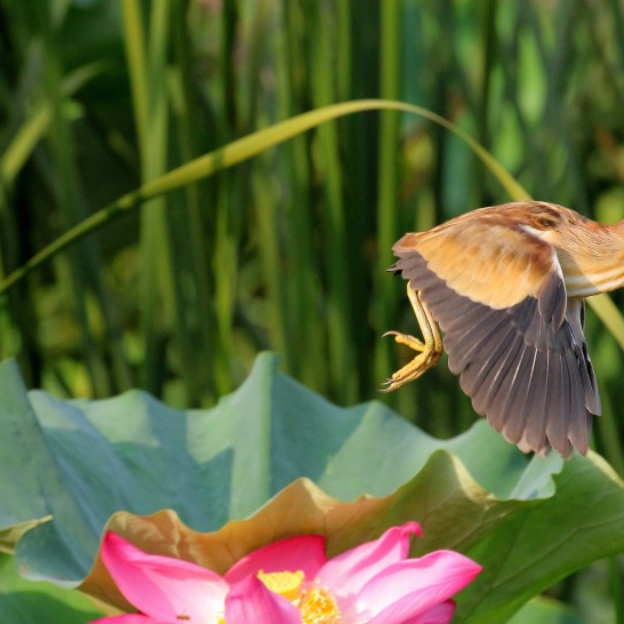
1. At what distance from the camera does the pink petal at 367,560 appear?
110.1 cm
